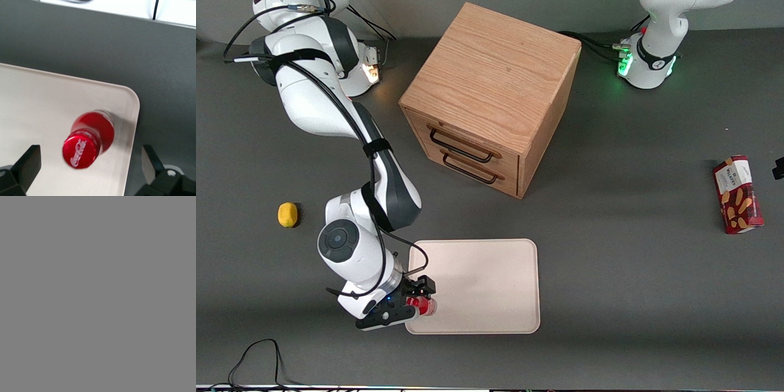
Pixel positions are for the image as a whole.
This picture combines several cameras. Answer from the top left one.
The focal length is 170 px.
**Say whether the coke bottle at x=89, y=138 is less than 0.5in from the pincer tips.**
no

